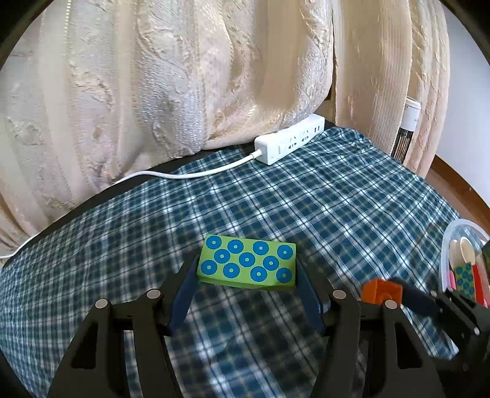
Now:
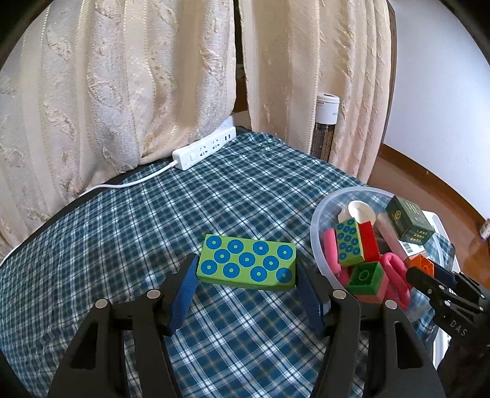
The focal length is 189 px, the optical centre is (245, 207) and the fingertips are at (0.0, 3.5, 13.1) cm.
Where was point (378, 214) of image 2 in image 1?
[478, 255]
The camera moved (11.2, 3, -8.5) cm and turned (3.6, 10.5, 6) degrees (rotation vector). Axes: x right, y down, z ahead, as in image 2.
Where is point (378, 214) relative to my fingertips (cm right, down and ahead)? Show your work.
Match in image 1: (478, 255)
Lens distortion: too large to triangulate
Depth ≈ 23.3 cm
Right of the camera ≈ 20.0 cm
Down from the camera ≈ 1.1 cm
Offset = (right, down, depth) − fingertips = (20.0, 1.1, 23.3) − (0.0, 3.5, 13.1) = (20.0, -2.4, 10.2) cm
Is that point where the fingertips would close? no
